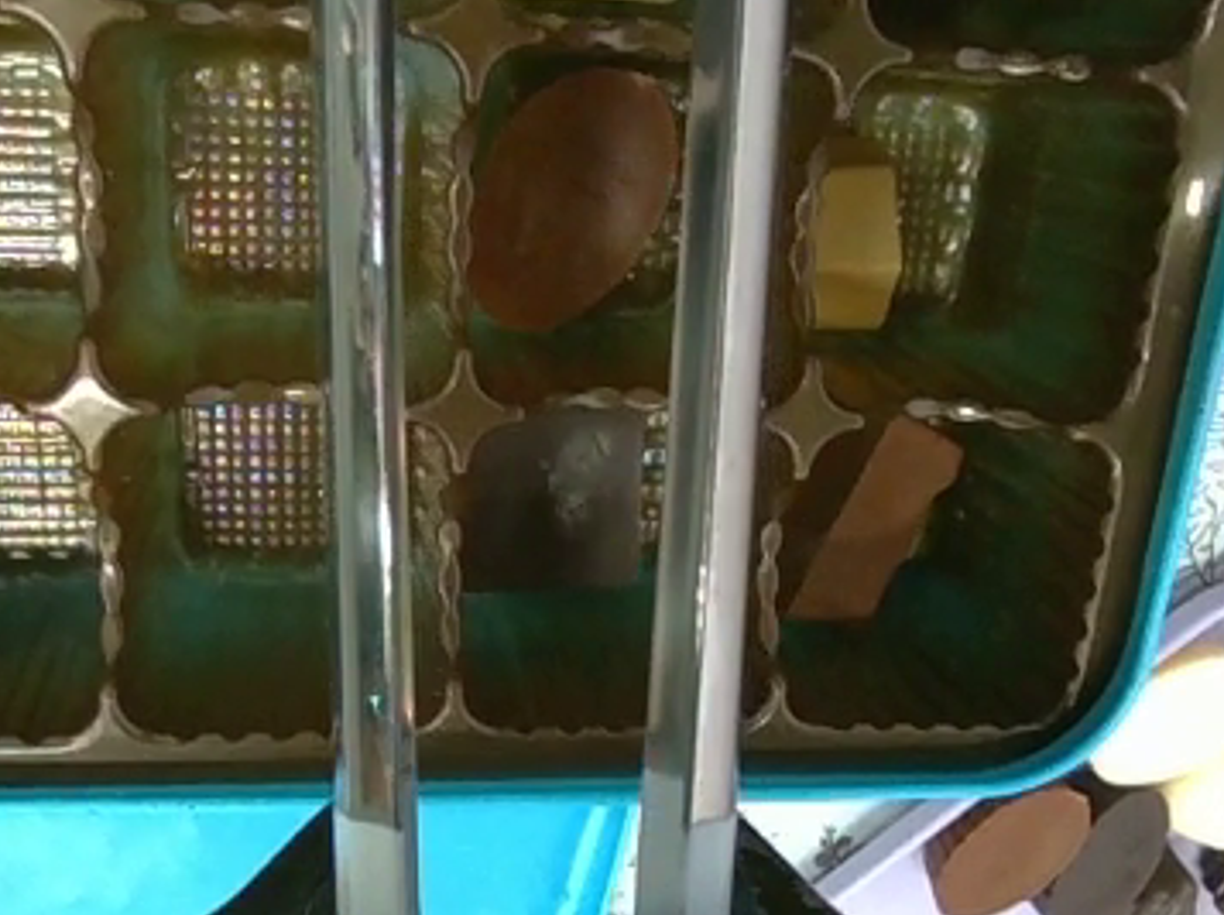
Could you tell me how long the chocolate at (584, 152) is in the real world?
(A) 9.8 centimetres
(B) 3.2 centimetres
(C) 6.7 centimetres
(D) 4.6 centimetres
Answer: B
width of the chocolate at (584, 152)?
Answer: 2.2 centimetres
